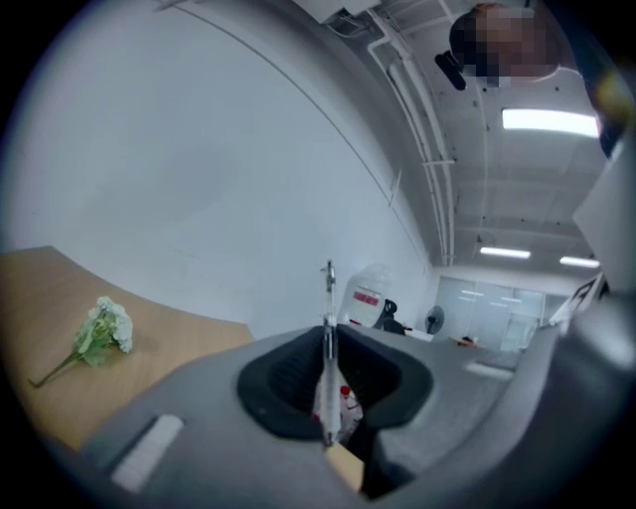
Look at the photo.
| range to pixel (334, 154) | 96 centimeters |
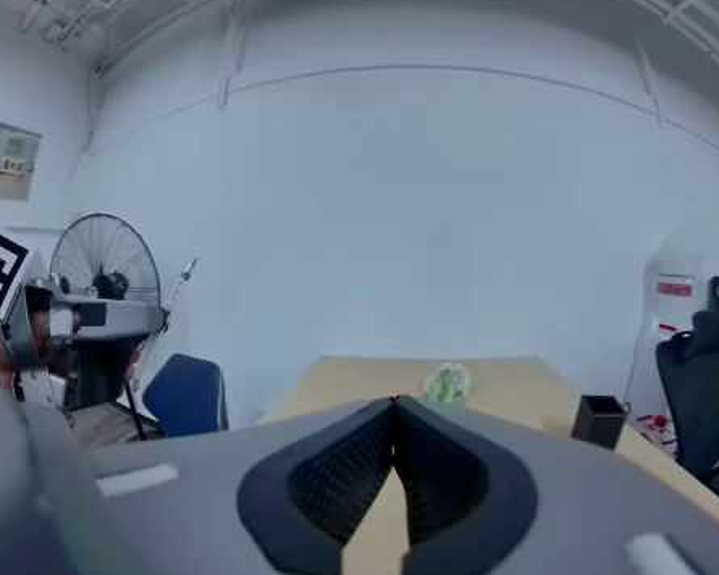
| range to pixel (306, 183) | 108 centimeters |
